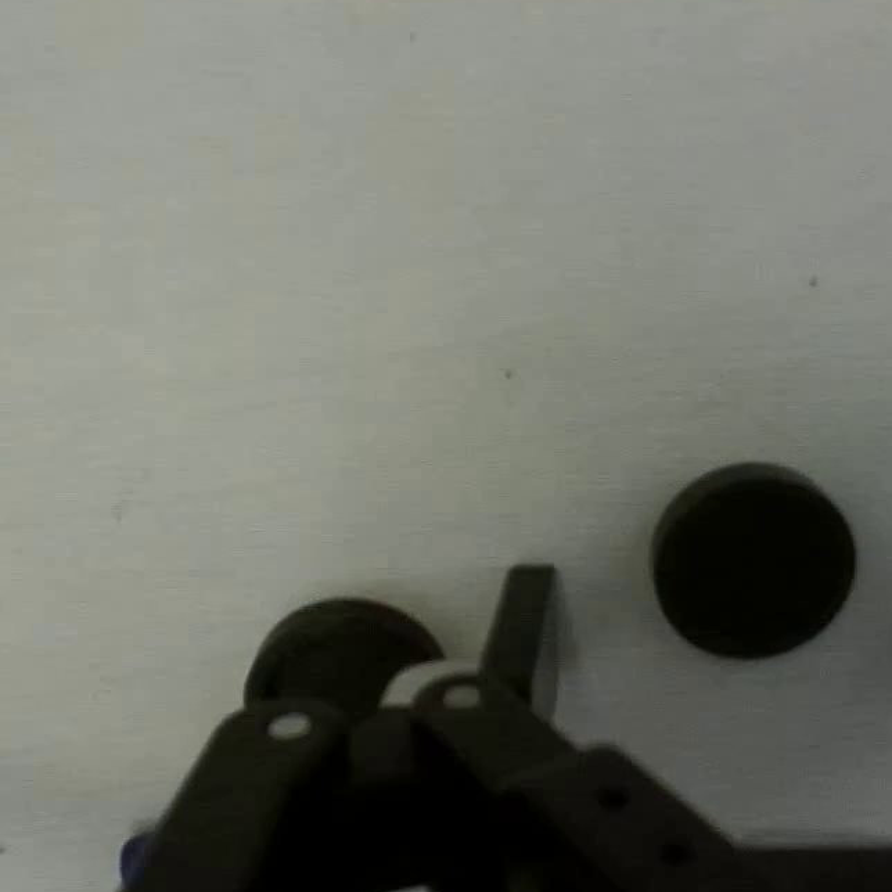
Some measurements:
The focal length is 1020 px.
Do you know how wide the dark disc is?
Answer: 3.1 cm
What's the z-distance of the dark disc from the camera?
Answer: 15.3 cm
